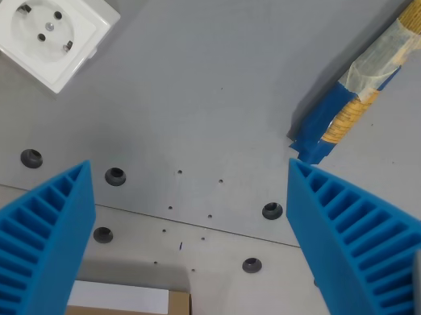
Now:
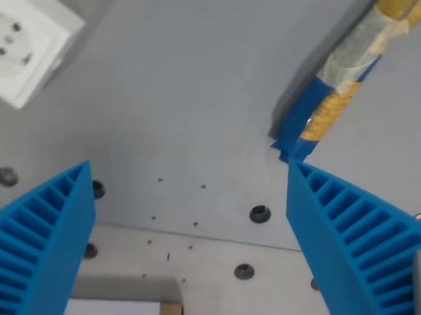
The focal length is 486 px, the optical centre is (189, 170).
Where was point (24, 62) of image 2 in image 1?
[66, 48]
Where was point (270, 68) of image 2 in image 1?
[294, 71]
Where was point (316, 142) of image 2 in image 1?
[334, 144]
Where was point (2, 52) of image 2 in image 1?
[43, 38]
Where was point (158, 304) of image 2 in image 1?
[167, 291]
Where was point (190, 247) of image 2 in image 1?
[203, 239]
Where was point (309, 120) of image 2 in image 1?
[330, 123]
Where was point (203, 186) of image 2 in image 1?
[221, 180]
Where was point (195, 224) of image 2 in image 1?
[209, 216]
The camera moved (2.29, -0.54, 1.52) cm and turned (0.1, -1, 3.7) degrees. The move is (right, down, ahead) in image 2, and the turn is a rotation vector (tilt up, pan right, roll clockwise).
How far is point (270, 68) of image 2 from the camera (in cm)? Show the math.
Match in image 1: (294, 71)
Lens distortion: small
Without the rotation = (294, 71) rotated by (-0.1, 1, -3.7) degrees = (296, 65)
Disparity in x = 296 − 270 = 26 px
Pixels from centre = 296 − 189 = 107 px
Depth = (focal length × move right − pixels from centre × move ahead) ÷ disparity = (486 × 2.29 − 107 × 1.52) ÷ 26 = (1112.94 − 162.64) ÷ 26 = 950.3 ÷ 26 = 36.5 cm
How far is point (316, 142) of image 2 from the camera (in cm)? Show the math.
Match in image 1: (334, 144)
Lens distortion: small
Without the rotation = (334, 144) rotated by (-0.1, 1, -3.7) degrees = (341, 135)
Disparity in x = 341 − 316 = 25 px
Pixels from centre = 341 − 189 = 152 px
Depth = (focal length × move right − pixels from centre × move ahead) ÷ disparity = (486 × 2.29 − 152 × 1.52) ÷ 25 = (1112.94 − 231.04) ÷ 25 = 881.9 ÷ 25 = 35.3 cm
